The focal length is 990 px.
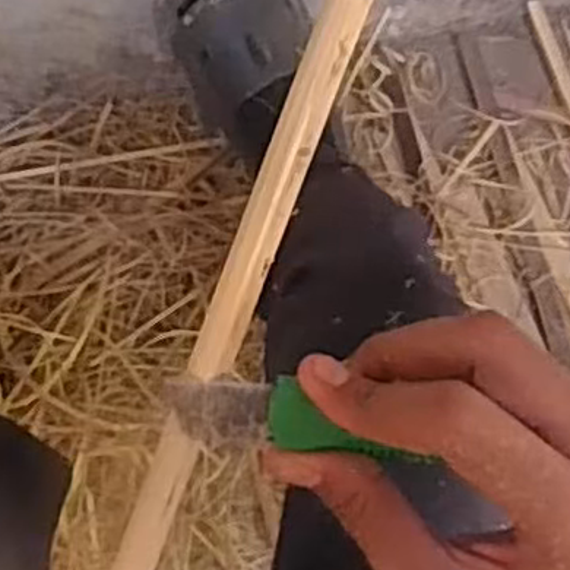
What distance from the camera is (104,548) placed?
87.8 centimetres

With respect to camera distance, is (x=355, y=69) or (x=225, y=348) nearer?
(x=225, y=348)

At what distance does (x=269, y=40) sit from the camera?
2.909ft

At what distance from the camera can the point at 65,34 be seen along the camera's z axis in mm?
947

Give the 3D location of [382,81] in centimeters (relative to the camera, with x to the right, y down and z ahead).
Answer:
(10.2, -21.4, 105.1)

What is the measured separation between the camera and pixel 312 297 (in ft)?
1.74

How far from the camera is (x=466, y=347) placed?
0.29 metres

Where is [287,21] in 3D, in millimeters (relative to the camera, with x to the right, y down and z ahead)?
(2, -234, 888)

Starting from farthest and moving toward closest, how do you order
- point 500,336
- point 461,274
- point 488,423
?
point 461,274 → point 500,336 → point 488,423

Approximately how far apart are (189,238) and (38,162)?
0.584 ft

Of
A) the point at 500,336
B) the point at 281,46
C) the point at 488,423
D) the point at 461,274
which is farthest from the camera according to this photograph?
the point at 461,274

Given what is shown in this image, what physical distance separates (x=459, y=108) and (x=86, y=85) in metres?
0.39

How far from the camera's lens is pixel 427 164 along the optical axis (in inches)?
40.33

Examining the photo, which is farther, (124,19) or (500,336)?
(124,19)

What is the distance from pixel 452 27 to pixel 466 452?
94.1cm

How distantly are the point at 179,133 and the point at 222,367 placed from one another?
0.77m

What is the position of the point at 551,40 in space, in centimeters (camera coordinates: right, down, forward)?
(28.8, -26.4, 109.0)

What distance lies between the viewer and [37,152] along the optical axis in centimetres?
100.8

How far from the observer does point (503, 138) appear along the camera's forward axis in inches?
41.41

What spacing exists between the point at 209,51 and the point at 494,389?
0.68 meters

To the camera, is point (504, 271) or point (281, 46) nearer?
point (281, 46)

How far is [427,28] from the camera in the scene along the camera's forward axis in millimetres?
1095

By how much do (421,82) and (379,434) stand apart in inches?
33.84
